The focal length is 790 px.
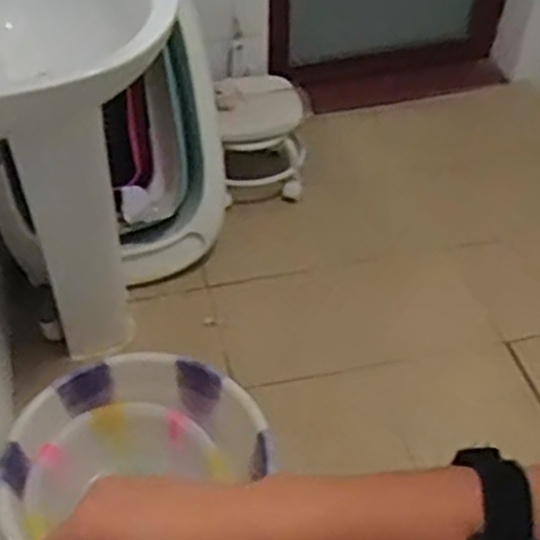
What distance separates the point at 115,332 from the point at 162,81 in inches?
19.92

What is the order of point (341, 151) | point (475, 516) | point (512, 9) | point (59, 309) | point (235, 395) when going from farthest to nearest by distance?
point (512, 9), point (341, 151), point (59, 309), point (235, 395), point (475, 516)

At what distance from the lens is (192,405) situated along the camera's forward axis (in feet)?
4.475

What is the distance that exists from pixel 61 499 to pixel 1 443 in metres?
0.141

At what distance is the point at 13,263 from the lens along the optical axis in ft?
5.142

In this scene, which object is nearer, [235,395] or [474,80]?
[235,395]

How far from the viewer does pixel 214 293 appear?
1663 mm

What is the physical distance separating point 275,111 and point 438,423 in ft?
2.328

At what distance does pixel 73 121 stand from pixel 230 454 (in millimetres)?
623

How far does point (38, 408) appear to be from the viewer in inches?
51.68

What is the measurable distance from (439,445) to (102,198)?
2.461 ft

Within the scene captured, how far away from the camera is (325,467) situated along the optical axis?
1.470 m

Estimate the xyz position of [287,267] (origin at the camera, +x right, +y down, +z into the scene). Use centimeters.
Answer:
(3.6, -0.5, 174.5)

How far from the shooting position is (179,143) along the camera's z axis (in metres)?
1.603

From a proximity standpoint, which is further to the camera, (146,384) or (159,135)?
(159,135)

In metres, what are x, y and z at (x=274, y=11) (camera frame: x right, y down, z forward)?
(0.009, -0.587, 1.799)

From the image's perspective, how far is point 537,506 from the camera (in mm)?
360

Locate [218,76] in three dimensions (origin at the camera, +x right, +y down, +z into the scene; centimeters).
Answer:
(-11.2, -42.1, 171.5)

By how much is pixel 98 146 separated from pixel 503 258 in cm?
82.9

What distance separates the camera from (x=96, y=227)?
1.425 m

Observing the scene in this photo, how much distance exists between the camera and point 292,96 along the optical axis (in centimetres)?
163.5

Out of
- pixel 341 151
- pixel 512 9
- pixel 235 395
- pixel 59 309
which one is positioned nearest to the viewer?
pixel 235 395
